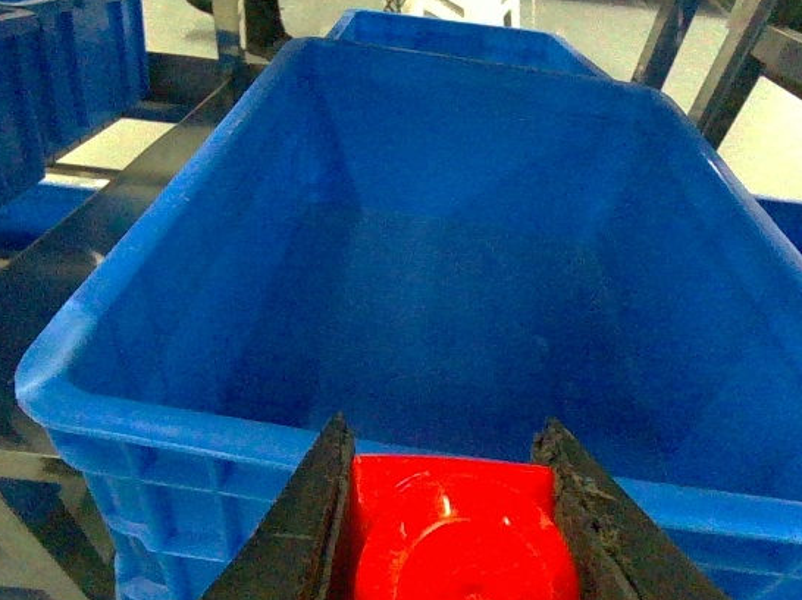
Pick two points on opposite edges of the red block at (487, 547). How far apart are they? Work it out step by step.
Physical size ≈ 2.8 cm
Opposite edges: (353, 547), (567, 547)
Size in pixels = 567 − 353 = 214 px
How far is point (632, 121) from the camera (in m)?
0.52
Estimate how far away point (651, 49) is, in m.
0.92
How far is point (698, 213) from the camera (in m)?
0.40
